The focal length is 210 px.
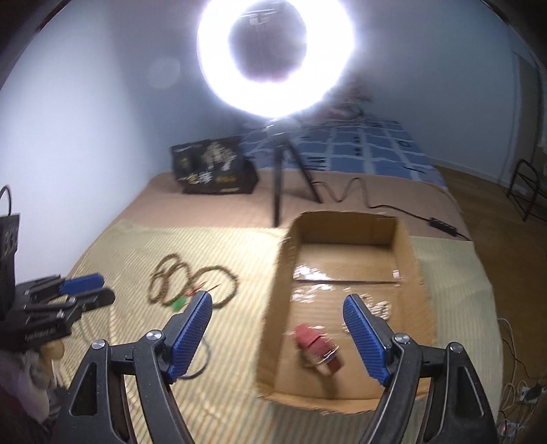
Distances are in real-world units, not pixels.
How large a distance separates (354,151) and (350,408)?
784 mm

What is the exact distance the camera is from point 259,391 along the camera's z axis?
149 millimetres

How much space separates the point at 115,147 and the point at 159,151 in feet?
0.695

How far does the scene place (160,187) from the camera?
645mm

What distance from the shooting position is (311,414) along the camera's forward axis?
16.8cm

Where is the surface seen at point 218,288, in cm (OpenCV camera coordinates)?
(-9.0, 8.0, 31.7)

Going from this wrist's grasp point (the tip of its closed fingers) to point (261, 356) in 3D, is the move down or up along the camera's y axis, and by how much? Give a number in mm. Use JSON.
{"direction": "down", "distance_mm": 77}

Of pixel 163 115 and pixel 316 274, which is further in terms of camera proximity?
pixel 163 115

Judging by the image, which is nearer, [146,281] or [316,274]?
[316,274]

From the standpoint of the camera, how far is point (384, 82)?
1.029 metres

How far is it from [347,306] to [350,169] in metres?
0.567

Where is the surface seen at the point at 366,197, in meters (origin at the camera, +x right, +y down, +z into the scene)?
(0.210, -0.093, 0.449)

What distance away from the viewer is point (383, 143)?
0.772m

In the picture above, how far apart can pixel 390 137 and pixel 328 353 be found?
104.3cm

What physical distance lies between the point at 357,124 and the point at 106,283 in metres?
1.306

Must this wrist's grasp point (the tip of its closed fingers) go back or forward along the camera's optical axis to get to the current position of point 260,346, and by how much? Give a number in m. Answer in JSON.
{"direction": "forward", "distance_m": 0.055}

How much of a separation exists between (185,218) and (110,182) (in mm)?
349

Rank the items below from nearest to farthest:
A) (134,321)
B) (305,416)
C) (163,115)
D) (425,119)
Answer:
(305,416) → (134,321) → (163,115) → (425,119)

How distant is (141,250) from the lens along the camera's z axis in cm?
41.2

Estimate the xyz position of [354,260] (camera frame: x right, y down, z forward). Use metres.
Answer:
(0.125, 0.036, 0.313)

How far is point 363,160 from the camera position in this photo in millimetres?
633

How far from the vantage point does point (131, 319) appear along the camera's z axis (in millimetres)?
283

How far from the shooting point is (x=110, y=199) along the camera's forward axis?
1.752ft

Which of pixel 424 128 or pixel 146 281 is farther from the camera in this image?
pixel 424 128

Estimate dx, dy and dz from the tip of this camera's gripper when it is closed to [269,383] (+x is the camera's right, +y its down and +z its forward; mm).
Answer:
(-7, 120, 57)

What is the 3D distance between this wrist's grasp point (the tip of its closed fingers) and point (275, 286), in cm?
11.2

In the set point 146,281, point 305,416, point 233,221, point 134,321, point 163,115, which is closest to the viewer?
point 305,416
